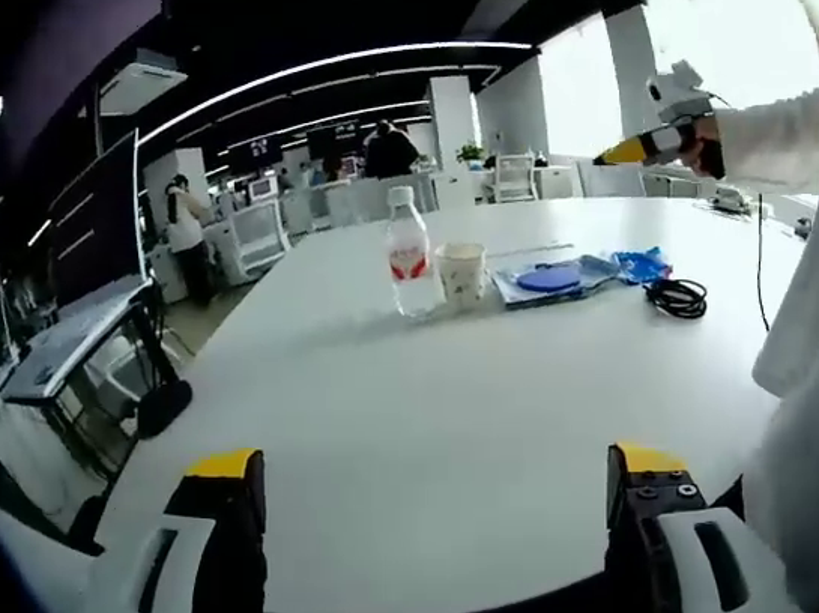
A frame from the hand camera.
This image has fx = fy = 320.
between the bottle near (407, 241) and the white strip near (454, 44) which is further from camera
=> the white strip
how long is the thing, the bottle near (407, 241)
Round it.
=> 17cm
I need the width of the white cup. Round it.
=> 6cm
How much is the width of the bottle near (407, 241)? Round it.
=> 5cm
